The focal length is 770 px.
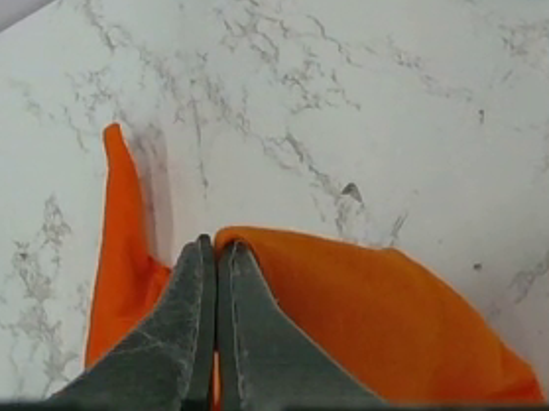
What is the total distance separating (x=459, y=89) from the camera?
49.6 cm

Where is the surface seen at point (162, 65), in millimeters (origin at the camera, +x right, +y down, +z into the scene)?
(-95, -118, 638)

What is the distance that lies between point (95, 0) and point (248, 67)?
0.696 feet

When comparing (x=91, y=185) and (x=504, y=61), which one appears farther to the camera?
(x=91, y=185)

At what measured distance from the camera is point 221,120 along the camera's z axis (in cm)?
58.5

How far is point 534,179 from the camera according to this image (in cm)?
45.4

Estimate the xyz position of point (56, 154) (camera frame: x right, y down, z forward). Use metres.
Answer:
(-0.192, -0.045, 0.665)

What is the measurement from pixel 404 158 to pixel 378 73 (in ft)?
0.225

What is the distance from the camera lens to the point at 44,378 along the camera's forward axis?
1.921ft

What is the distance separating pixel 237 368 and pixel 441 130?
0.423m

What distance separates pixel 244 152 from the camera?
565mm

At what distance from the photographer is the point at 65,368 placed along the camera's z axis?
0.578 m

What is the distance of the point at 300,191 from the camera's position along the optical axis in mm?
529

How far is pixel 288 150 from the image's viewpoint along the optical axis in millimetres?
547

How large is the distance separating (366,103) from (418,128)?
0.044 m

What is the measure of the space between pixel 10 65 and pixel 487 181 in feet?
1.616

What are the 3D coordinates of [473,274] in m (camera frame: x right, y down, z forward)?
(0.114, 0.039, 0.454)

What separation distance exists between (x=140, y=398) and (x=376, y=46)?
0.485 m

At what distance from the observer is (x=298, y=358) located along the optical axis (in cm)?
9.2
